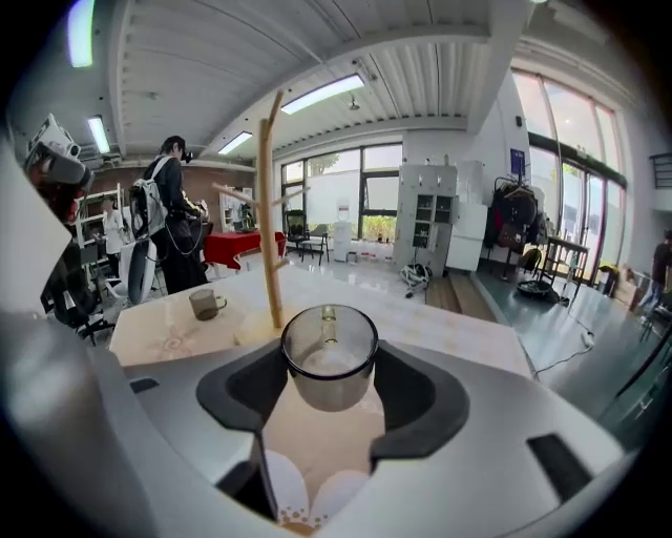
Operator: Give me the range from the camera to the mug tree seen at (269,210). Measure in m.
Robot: Around 0.21 m.
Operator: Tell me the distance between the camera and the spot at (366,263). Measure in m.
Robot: Its depth is about 3.33 m.
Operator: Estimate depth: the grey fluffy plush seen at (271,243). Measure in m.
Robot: This photo doesn't show any grey fluffy plush.
